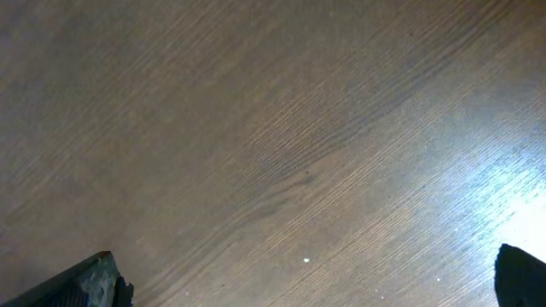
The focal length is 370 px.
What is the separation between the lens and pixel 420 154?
339 mm

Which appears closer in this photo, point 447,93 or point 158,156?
point 447,93

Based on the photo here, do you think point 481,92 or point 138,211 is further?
point 138,211

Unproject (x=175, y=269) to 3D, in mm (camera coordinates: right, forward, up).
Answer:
(-101, 388, -120)

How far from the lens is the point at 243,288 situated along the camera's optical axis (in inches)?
15.05

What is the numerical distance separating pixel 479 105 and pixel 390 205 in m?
0.125

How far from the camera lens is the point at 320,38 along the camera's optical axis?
33.3 centimetres

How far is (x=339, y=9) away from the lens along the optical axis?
327 millimetres

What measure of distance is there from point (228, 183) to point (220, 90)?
9.2cm

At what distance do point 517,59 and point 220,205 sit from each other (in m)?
0.313

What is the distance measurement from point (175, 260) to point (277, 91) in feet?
0.668

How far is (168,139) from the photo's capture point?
36.6 centimetres

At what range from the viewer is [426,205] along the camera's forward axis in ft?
1.137

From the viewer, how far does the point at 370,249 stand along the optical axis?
14.18 inches

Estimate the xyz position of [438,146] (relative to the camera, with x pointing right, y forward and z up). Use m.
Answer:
(0.157, 0.336, 0.007)

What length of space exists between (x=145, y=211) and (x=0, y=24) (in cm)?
23.4

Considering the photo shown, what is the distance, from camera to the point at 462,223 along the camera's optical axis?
13.59 inches

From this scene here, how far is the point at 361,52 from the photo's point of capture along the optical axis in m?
0.330

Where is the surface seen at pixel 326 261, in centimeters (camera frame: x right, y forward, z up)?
(5.5, 36.7, -10.8)

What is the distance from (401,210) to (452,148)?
7.6 cm

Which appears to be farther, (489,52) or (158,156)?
(158,156)
